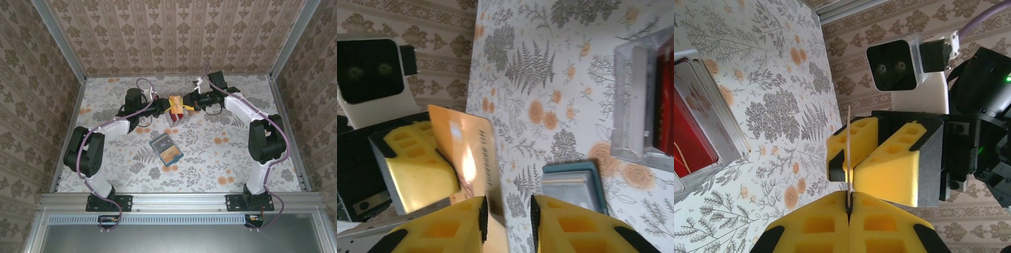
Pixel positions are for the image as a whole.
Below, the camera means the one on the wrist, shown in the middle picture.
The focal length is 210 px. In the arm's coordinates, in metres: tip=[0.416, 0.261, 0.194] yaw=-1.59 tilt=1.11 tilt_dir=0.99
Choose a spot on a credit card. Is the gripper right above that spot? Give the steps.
Credit card: at (467, 152)
Going straight down, the gripper lands at: (509, 204)
Error right in the picture ≈ -0.009 m
Error up in the picture ≈ 0.024 m
Picture right, in the arm's axes = (cos(yaw), sin(yaw)) = (cos(-1.59), sin(-1.59)) = (-0.019, -1.000)
Picture up, in the arm's axes = (-sin(yaw), cos(yaw)) = (1.000, -0.019)
Move = error right × picture right + error up × picture up = -0.009 × (-0.019, -1.000) + 0.024 × (1.000, -0.019) = (0.024, 0.009) m
New position = tip + move = (0.416, 0.261) + (0.024, 0.009) = (0.440, 0.270) m
Distance to move = √(0.024² + 0.009²) = 0.026 m
Lined up (within 0.02 m)? 0.026 ≥ 0.02, so no
